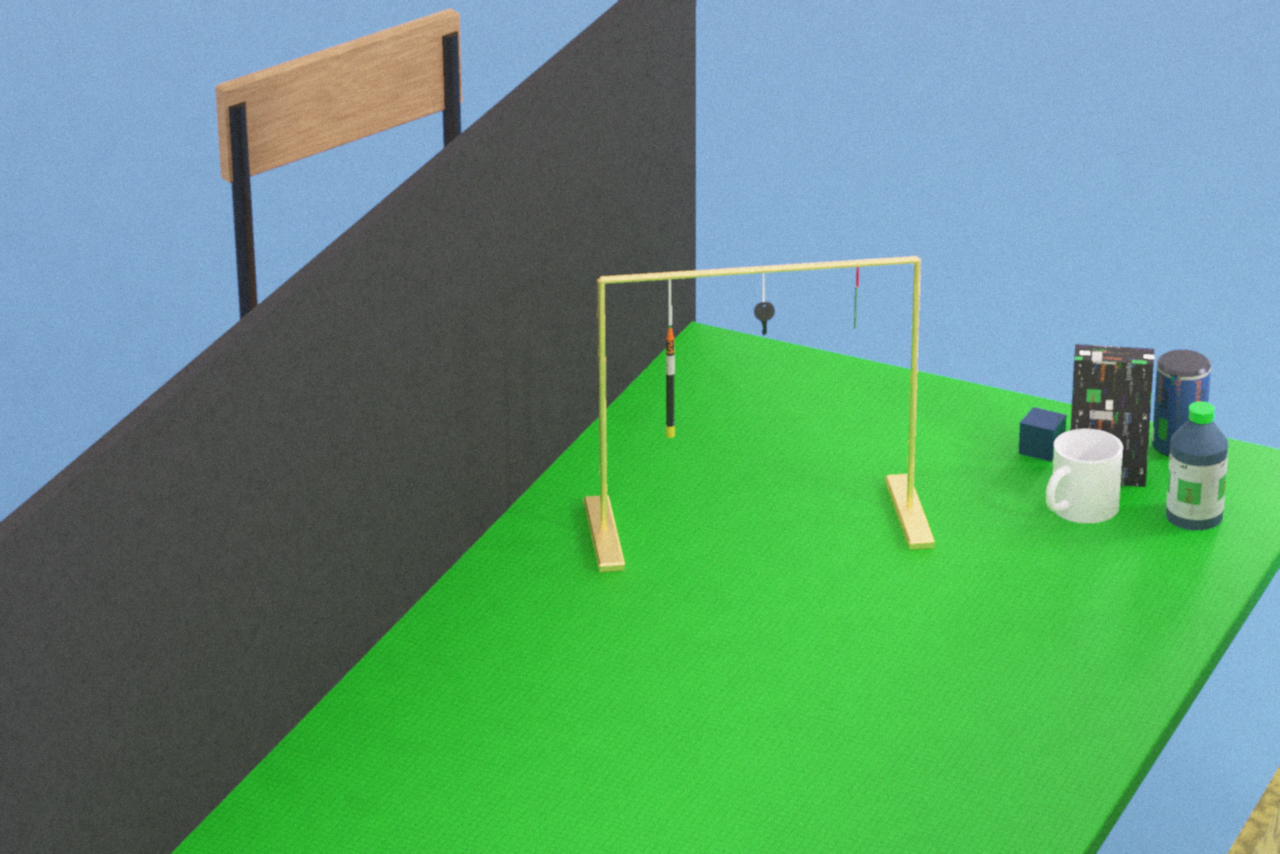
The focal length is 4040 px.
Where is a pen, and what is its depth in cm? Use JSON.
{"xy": [670, 384], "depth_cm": 472.5}
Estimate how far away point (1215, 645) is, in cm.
460.8
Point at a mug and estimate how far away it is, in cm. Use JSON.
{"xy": [1085, 476], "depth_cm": 481.4}
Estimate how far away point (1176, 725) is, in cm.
450.7
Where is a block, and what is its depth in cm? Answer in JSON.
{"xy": [1040, 433], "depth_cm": 496.1}
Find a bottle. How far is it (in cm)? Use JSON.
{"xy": [1197, 471], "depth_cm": 478.8}
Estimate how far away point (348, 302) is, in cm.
437.6
